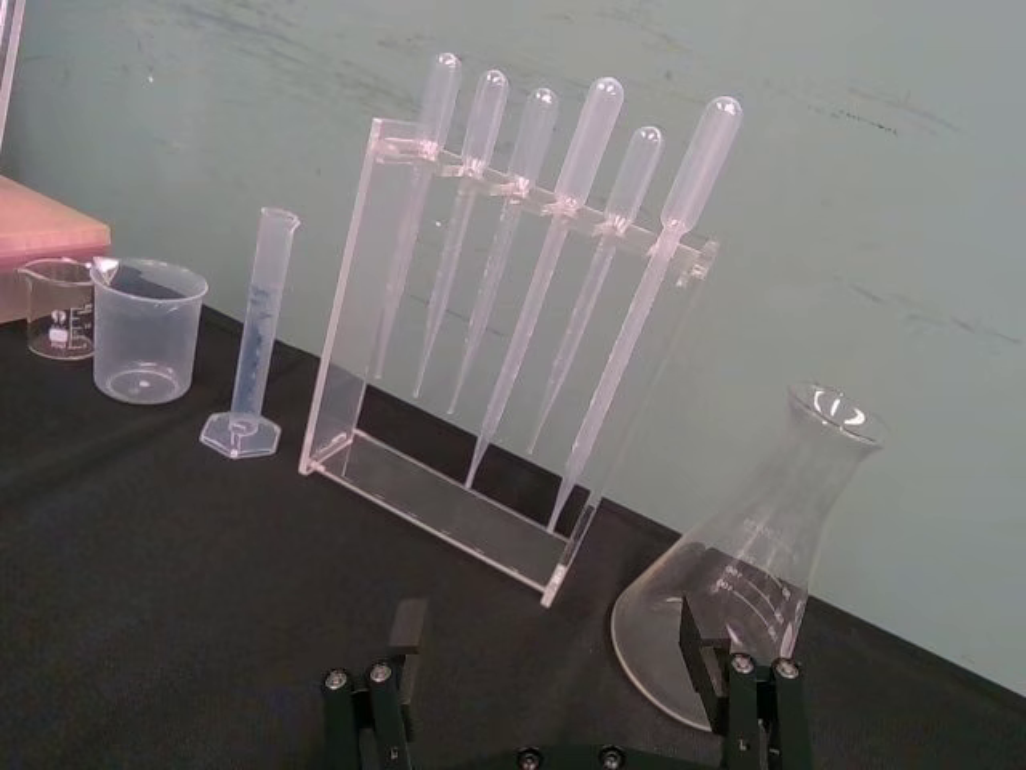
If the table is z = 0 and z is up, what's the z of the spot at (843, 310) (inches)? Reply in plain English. It's 5.1 inches up.
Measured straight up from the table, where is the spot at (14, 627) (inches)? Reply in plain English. Its height is 0.0 inches.
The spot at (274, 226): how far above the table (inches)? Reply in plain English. It's 5.0 inches up.
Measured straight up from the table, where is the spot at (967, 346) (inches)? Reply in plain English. Its height is 5.6 inches.
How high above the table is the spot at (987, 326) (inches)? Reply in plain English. Its height is 6.4 inches.
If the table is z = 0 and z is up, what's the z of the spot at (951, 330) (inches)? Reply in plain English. Its height is 5.9 inches.
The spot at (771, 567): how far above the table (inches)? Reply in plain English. Its height is 3.4 inches.
